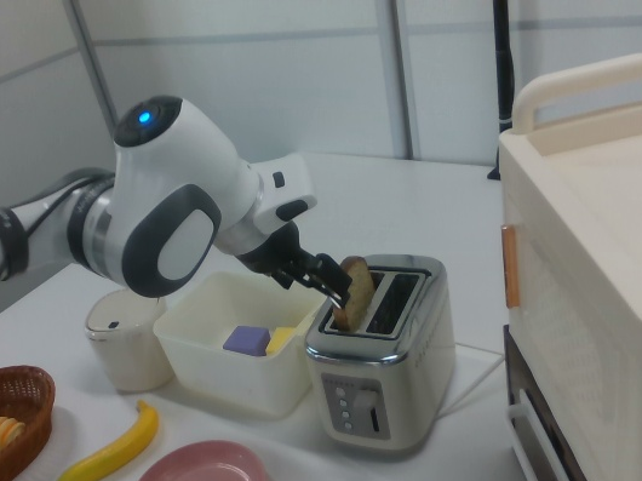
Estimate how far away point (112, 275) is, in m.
0.677
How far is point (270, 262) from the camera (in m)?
0.797
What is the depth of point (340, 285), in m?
0.836
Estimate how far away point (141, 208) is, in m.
0.650
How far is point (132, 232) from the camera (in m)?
0.647
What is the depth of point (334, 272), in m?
0.817
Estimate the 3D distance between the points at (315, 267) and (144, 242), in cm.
22.5
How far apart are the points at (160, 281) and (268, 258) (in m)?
0.160
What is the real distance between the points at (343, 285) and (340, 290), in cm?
0.6
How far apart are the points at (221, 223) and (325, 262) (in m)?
0.139
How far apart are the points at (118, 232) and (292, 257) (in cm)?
22.3
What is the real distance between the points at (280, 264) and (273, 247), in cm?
2.9
